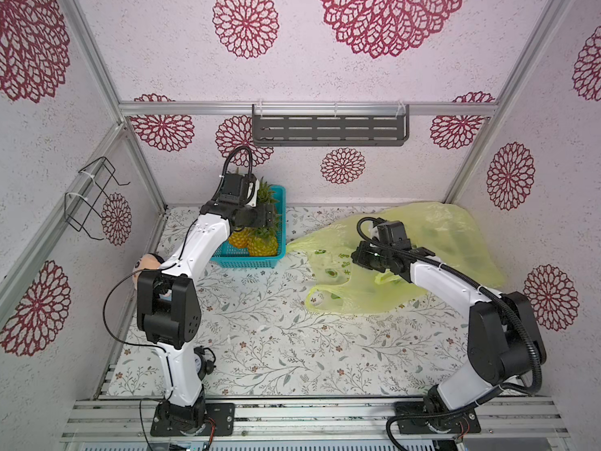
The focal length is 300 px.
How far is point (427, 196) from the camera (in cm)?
125.7
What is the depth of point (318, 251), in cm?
109.2
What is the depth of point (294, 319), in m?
0.931
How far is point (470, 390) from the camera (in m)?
0.572
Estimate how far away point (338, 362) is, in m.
0.849
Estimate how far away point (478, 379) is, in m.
0.533
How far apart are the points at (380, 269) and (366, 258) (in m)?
0.049
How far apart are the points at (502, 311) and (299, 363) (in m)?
0.531
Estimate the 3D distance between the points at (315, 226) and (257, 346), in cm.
50.2
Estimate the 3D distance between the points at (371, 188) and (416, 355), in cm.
65.3
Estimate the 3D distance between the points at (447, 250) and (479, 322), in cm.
67.6
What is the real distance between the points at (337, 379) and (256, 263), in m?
0.425
